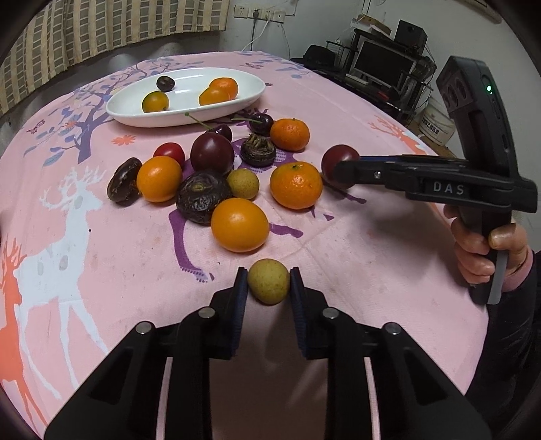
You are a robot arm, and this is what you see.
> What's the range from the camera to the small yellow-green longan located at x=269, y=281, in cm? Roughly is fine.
11 centimetres
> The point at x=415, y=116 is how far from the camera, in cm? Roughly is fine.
97 centimetres
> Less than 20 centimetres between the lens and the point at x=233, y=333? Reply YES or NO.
YES
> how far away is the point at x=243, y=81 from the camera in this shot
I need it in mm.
315 millimetres
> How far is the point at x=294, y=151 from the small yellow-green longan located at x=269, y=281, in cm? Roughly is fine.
16 centimetres
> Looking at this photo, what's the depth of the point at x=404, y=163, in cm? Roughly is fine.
11 centimetres
